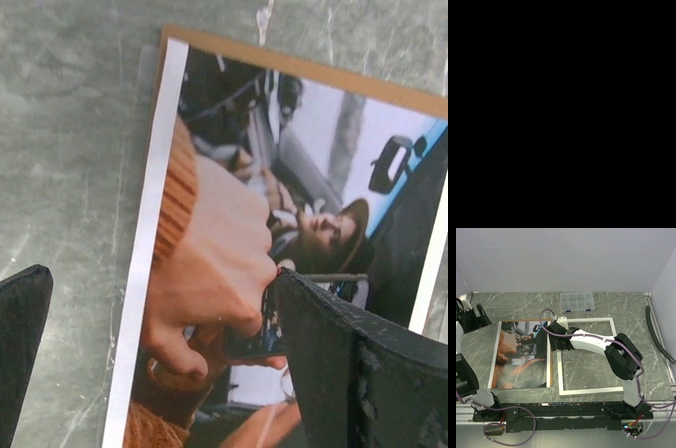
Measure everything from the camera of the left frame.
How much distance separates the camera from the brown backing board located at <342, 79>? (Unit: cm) Roughly 34.1 cm.
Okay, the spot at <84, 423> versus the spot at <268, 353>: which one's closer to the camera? The spot at <84, 423>.
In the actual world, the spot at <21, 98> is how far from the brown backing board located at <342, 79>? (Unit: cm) Roughly 24.9 cm.
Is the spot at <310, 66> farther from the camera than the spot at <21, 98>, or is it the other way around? The spot at <310, 66>.
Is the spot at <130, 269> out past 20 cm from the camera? Yes.
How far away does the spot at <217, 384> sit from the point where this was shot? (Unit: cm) Roughly 33.5 cm.
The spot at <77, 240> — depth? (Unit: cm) Roughly 27.7 cm.
